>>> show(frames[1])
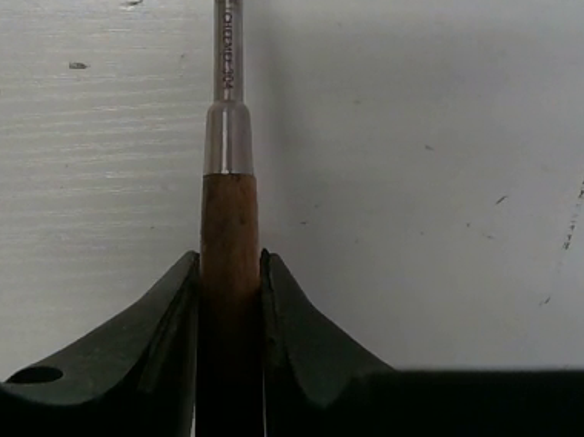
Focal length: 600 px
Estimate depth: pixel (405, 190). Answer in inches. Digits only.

6.7

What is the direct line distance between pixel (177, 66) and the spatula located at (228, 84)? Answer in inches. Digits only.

1.5

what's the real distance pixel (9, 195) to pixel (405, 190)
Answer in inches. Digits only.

4.3

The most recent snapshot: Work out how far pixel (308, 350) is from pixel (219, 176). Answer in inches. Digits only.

1.7

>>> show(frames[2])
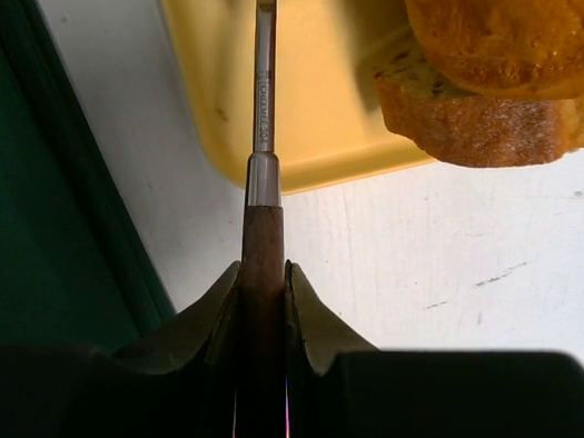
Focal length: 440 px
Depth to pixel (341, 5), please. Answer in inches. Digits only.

6.4

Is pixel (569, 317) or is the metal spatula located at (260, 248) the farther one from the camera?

pixel (569, 317)

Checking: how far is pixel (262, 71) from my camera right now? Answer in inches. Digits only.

4.8

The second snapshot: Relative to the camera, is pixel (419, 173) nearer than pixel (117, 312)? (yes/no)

No

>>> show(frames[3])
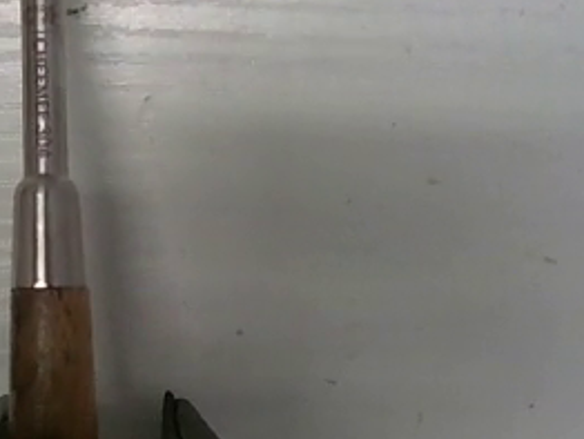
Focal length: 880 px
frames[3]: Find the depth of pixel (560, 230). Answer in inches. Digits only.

5.9

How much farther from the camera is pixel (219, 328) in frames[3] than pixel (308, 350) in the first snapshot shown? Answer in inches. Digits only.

2.2

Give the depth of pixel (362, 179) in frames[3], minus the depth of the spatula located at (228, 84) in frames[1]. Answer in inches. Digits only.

1.0

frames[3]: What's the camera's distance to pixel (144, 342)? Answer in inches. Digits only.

5.6

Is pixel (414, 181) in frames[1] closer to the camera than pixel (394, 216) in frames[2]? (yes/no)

Yes

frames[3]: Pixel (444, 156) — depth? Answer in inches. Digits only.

5.8

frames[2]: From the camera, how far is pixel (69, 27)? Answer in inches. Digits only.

5.9

